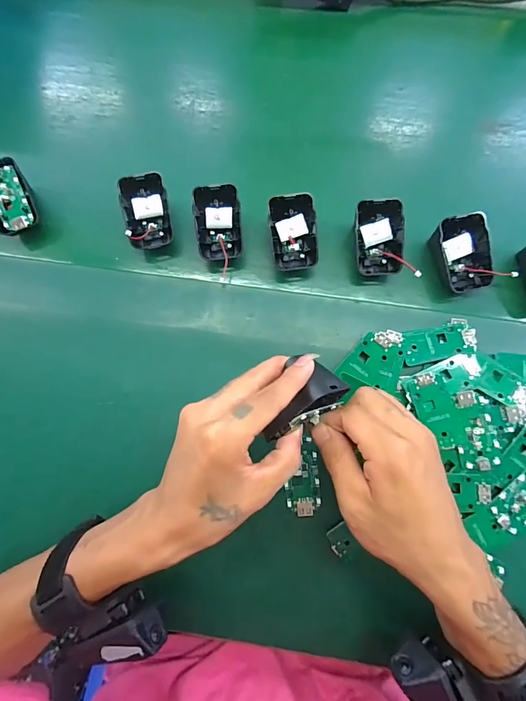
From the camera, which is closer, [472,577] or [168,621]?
[472,577]

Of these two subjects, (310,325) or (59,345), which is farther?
(59,345)

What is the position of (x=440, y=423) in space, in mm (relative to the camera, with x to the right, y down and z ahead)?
(149, 61, 319)

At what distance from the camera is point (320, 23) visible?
1.510ft

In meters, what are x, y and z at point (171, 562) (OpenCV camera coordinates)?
(-0.058, 0.132, 0.237)

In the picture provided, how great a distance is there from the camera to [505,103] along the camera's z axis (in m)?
0.428

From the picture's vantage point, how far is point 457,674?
0.833 ft

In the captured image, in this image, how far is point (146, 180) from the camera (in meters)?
0.349

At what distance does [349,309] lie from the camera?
0.351 meters

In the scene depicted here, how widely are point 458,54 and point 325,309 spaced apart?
1.312ft

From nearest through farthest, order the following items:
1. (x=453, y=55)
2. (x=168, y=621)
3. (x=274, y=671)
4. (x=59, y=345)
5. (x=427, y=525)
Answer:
(x=427, y=525)
(x=168, y=621)
(x=274, y=671)
(x=59, y=345)
(x=453, y=55)

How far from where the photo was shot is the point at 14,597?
249 millimetres

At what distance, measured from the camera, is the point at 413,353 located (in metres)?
0.337

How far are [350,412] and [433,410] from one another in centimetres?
10.5

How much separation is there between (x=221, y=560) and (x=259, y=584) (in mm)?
38

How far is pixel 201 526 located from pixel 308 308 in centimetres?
20.8

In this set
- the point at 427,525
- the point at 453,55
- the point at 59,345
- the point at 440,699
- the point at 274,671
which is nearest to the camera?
the point at 427,525

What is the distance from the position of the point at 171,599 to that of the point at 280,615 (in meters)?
0.091

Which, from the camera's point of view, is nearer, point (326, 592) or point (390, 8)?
point (326, 592)

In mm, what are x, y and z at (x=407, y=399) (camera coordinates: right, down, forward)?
(127, 42, 331)

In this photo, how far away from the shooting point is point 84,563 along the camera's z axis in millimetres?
246

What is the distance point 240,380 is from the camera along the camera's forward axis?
0.835 ft

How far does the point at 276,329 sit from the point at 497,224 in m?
0.267
